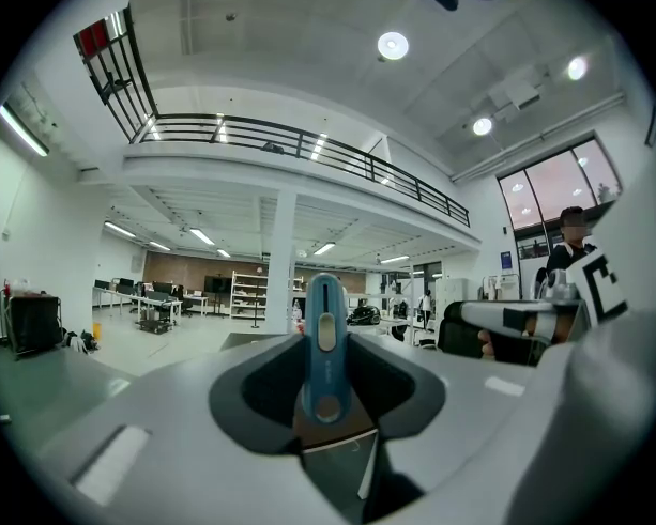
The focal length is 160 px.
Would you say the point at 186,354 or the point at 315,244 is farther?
the point at 315,244

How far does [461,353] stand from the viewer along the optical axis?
88.3 cm

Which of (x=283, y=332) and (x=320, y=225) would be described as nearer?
(x=283, y=332)

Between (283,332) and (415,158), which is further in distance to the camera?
(415,158)

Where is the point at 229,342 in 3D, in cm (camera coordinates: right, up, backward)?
(-75.9, -62.3, -106.3)

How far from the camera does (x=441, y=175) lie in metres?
4.048

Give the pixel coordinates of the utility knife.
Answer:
[325, 329]

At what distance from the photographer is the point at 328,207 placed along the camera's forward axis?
213.9 centimetres

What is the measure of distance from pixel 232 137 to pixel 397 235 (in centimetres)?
391.6

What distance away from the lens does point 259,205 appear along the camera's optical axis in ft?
7.327

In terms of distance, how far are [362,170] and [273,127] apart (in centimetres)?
162.6

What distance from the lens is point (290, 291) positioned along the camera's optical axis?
67.53 inches

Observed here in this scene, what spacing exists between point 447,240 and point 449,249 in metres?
1.904

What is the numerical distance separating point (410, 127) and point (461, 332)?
4.852 meters

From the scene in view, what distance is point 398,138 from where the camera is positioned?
3.204 m

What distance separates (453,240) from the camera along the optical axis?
10.276 ft

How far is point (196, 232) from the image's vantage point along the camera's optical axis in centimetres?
273.5

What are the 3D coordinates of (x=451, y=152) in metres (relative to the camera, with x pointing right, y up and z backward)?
(4.070, 3.643, -3.970)
